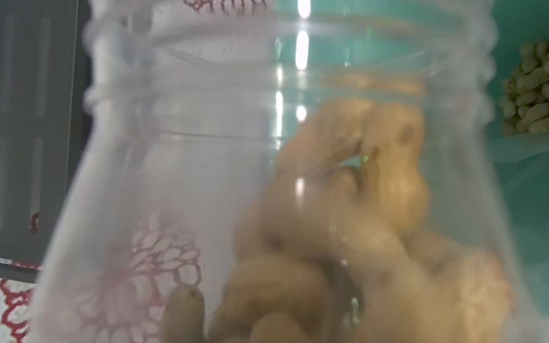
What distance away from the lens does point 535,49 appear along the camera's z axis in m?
0.335

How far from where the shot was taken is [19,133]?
0.349 meters

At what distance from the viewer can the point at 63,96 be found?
33.1 centimetres

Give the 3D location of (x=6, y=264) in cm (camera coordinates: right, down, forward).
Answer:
(-21.3, 7.0, 33.2)

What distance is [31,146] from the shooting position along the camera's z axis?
34.6cm

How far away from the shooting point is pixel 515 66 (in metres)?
0.354

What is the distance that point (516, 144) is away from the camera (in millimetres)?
329

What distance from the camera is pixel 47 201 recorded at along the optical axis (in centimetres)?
33.9

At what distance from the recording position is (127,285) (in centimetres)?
8.8

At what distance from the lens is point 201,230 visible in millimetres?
91

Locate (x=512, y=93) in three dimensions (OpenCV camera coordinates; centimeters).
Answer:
(20.7, -6.3, 34.9)

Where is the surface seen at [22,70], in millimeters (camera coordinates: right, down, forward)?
(-207, -77, 348)
